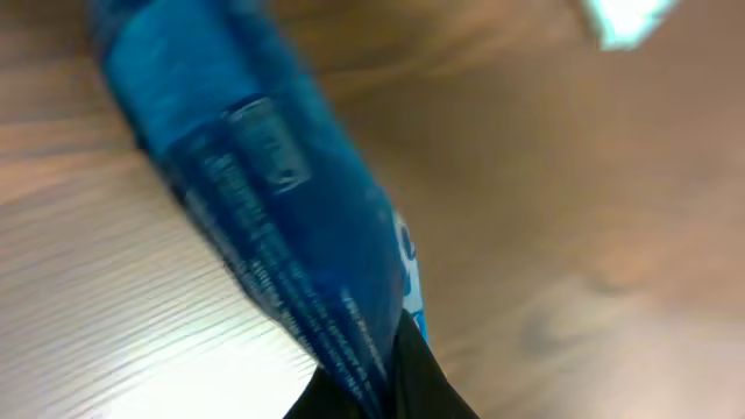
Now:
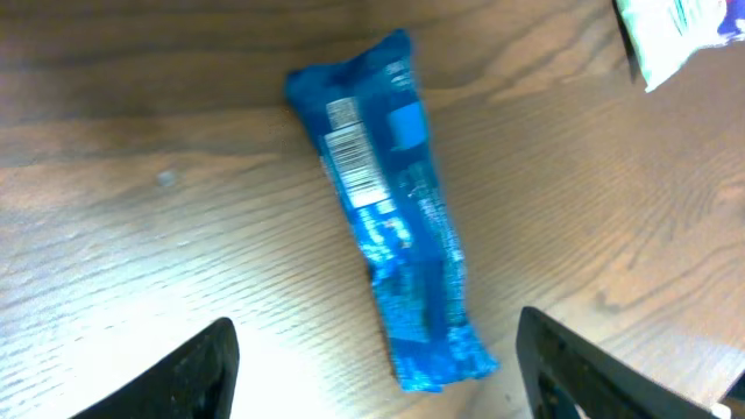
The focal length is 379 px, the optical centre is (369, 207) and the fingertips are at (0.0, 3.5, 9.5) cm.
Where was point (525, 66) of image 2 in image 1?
[462, 39]
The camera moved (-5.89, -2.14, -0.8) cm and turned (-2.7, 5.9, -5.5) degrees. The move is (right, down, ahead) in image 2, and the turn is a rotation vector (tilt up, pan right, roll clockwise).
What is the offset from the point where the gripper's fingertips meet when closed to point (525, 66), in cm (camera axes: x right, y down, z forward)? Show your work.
Match in image 1: (462, 39)
Lens distortion: small
With the camera's turn undone = (462, 39) rotated by (2.7, -5.9, 5.5) degrees = (439, 29)
Disparity in x = 439 - 525 = -86 px
Pixels from centre = 439 - 369 = 70 px
Depth = (focal length * move right - pixels from centre * move ahead) / disparity = (379 * (-5.89) - 70 * (-0.8)) / (-86) = (-2232.31 - (-56)) / (-86) = -2176.31 / (-86) = 25.3 cm
Right of the camera ~ 10.5 cm
Down from the camera ~ -9.5 cm
From the fingertips = (right, down, depth) - fingertips = (10.5, -9.5, 25.3) - (0.0, 3.5, 9.5) = (10.5, -13.0, 15.8) cm
Between the fingers? no
